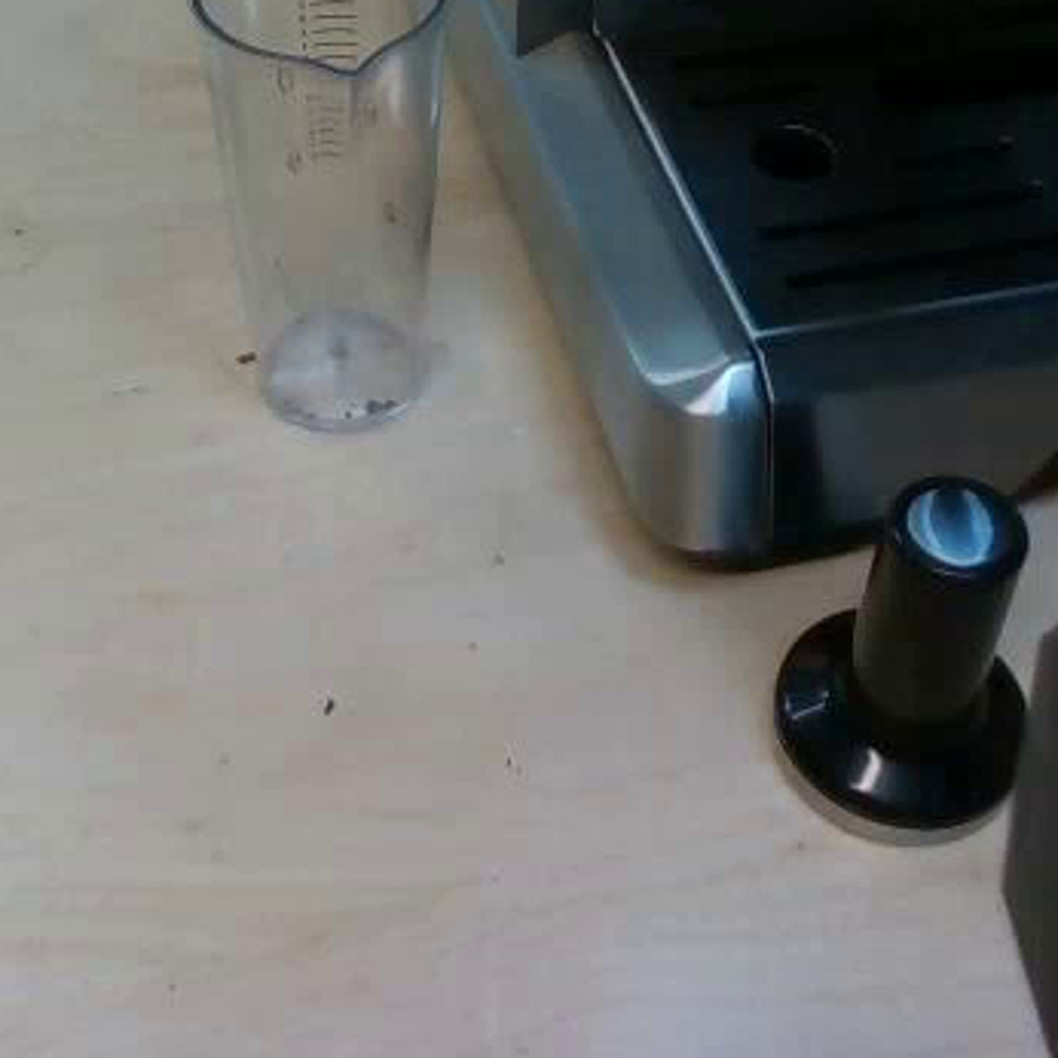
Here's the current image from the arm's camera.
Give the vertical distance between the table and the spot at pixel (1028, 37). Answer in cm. Around 5.4 cm
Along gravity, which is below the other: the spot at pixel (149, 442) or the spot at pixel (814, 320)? The spot at pixel (149, 442)
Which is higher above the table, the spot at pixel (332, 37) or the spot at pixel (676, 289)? The spot at pixel (332, 37)
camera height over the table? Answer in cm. Around 32.6 cm
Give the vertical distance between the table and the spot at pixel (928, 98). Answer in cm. Around 5.3 cm
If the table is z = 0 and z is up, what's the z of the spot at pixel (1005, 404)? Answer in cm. Around 4.1 cm
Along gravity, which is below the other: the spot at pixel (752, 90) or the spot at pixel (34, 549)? The spot at pixel (34, 549)
